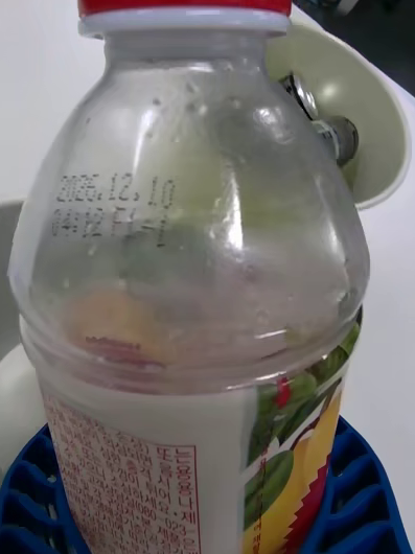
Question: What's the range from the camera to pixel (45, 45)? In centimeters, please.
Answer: Around 57.3 centimeters.

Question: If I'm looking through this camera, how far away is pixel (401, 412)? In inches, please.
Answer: Around 20.2 inches.

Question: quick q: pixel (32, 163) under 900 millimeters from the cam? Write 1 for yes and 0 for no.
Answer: 1

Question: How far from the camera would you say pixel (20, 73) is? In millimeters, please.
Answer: Around 544 millimeters.

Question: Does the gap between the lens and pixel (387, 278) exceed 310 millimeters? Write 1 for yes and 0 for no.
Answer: 1

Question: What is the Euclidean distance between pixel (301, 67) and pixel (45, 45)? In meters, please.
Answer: Around 0.379 meters.

